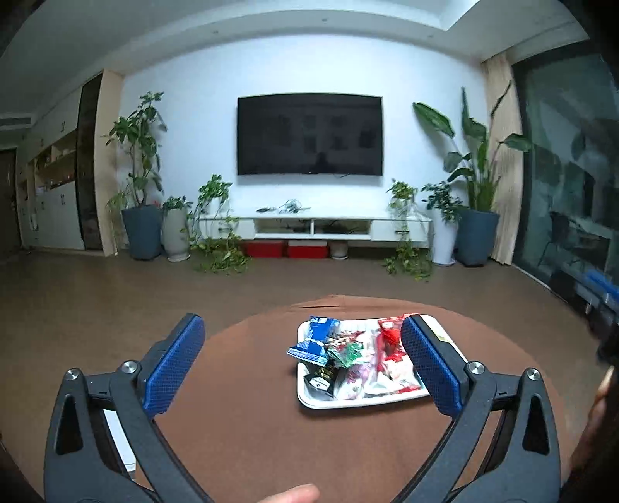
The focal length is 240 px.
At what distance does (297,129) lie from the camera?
7.193 ft

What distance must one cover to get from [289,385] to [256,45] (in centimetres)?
298.2

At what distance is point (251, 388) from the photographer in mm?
334

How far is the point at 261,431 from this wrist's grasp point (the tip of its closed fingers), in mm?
261

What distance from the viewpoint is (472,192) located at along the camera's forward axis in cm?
217.8

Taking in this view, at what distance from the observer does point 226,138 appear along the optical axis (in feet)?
7.554

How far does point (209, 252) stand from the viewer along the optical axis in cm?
258.3

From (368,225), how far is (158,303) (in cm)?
210.7

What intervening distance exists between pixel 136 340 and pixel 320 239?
195.0 cm

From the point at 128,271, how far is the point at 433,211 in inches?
131.12

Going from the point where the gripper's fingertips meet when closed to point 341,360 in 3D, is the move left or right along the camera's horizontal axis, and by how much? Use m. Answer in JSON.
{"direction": "right", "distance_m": 0.060}

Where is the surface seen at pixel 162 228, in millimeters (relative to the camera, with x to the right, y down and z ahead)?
(-1575, -198, 2355)

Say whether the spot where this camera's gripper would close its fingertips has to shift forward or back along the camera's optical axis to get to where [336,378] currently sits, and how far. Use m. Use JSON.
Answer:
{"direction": "forward", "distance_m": 0.196}

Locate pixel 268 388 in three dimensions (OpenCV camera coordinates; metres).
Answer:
(-0.056, 0.231, 0.337)

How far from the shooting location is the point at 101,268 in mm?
2034

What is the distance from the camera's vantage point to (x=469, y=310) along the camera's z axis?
1.460m

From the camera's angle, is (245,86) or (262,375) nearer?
(262,375)

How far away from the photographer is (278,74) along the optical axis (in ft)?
6.743

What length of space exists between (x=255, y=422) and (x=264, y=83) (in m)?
2.711

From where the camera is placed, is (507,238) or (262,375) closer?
(262,375)

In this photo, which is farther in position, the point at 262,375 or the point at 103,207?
the point at 103,207

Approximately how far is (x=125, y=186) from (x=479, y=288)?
4225 millimetres

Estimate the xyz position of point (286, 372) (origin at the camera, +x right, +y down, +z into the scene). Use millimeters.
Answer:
(-30, 220, 376)

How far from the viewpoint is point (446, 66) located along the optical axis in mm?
1915

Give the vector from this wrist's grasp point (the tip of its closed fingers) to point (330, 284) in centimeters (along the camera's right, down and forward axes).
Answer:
(23.5, 28.2, 185.9)
